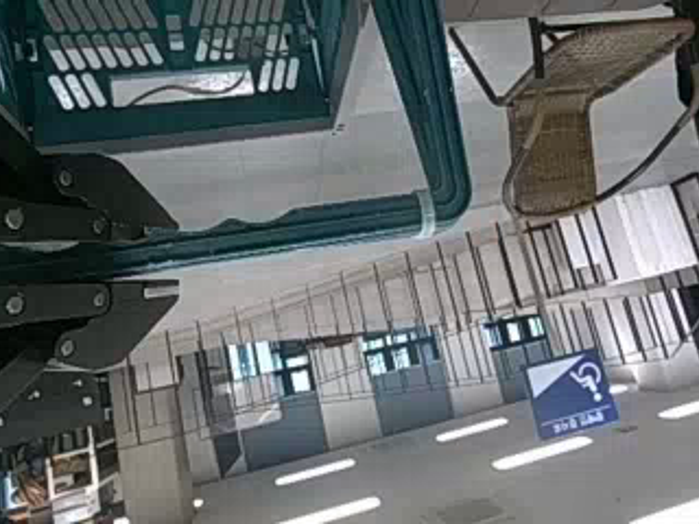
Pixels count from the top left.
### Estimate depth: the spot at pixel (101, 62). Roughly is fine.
0.3 m

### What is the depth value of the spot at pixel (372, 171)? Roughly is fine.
2.9 m

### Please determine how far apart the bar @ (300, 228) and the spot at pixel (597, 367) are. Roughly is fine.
3.7 m

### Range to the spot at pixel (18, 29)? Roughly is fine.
0.3 m

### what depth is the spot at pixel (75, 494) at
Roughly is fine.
5.3 m

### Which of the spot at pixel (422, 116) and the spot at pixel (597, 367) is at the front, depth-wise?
the spot at pixel (422, 116)

